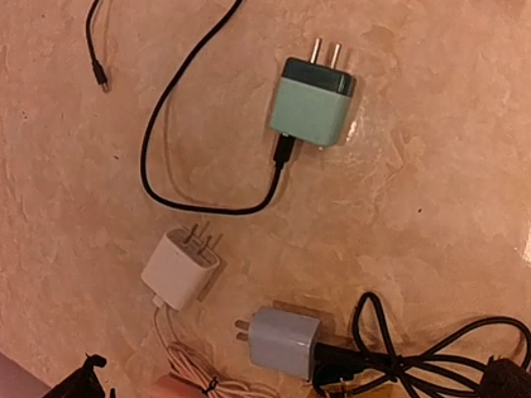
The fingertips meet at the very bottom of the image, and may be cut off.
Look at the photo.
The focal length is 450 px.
1. To aim at the plug at (315,92), where should the TCP go, across and up or down?
1.6 centimeters right, 1.7 centimeters up.
2. lateral delta fingertips to the white charger at (182,263)
7.1 centimeters left.
3. Robot self-check: advance 8 centimeters in gripper direction; still short of the plug at (315,92)? (yes/no)
Yes.
4. what's the forward distance to the white charger at (182,263) from the fingertips along the gripper's axis
17.4 centimeters.
